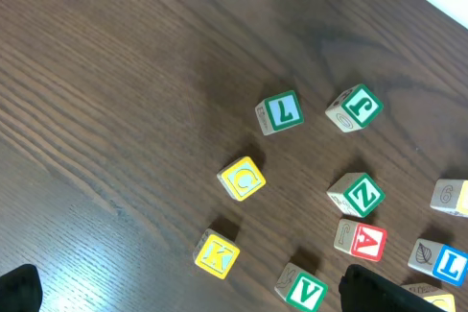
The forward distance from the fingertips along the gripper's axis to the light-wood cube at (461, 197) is 18 cm.
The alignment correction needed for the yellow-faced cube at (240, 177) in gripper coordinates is 5 cm to the right and 5 cm down.
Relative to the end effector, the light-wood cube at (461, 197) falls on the right.
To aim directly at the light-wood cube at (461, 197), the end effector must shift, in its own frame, down.
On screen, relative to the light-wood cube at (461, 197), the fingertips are lower.
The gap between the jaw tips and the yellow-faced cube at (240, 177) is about 19 cm.
